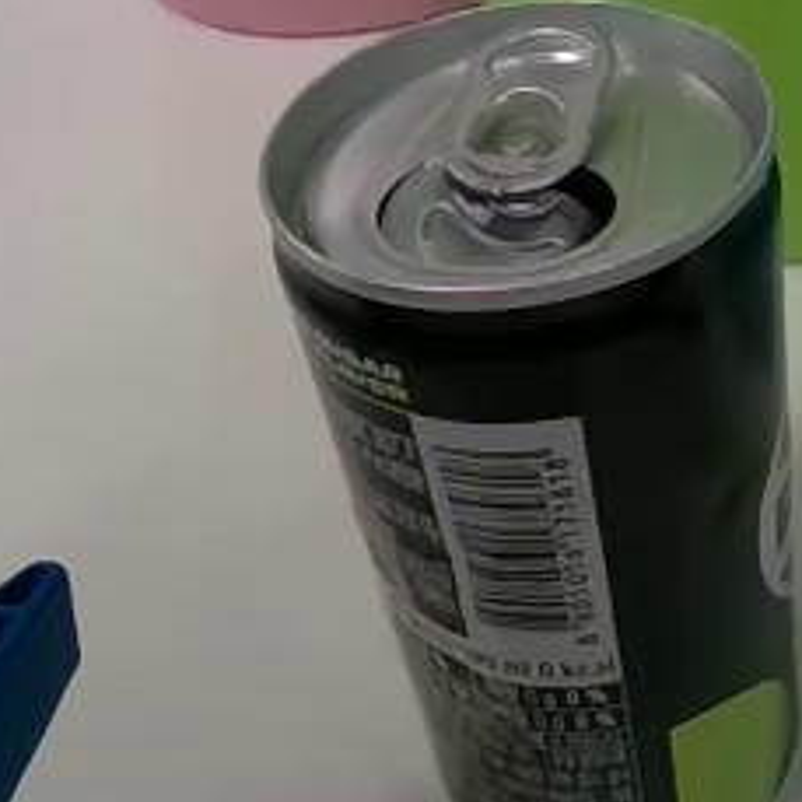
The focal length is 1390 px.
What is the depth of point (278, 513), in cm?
23.9
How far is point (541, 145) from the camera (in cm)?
13.7
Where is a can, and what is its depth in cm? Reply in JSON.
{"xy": [541, 323], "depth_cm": 12.0}
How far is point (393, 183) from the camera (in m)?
0.14
